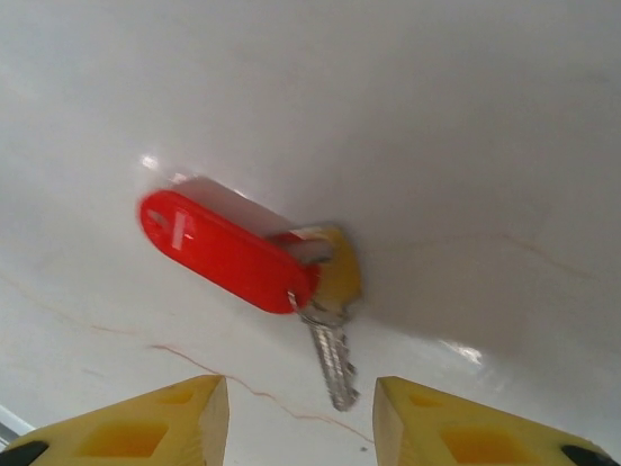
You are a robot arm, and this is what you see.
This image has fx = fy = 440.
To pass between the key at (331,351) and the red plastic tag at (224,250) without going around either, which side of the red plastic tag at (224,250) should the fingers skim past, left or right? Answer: right
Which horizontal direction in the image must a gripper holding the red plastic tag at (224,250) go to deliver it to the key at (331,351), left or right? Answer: right
